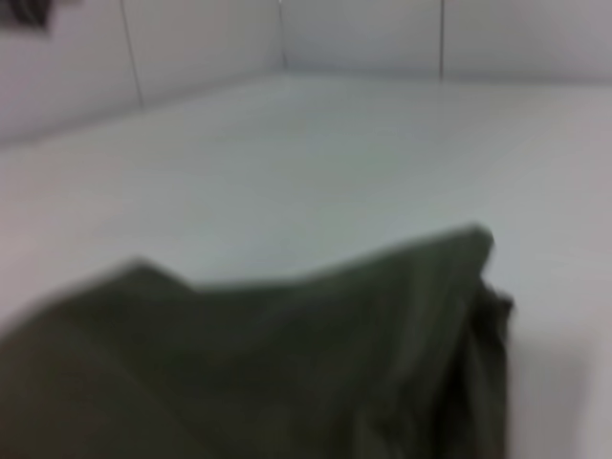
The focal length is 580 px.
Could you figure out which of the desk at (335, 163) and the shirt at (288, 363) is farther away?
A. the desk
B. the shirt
A
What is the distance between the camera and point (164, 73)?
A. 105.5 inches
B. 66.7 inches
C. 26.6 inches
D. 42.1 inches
D
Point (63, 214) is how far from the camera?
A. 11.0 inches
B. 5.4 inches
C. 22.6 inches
C
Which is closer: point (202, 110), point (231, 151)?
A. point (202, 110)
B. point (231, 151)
B
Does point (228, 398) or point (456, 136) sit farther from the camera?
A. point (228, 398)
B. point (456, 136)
B
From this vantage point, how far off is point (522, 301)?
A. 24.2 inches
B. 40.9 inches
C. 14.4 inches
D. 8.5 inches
C
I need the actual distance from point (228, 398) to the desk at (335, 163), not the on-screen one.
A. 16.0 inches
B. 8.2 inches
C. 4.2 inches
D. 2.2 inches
A
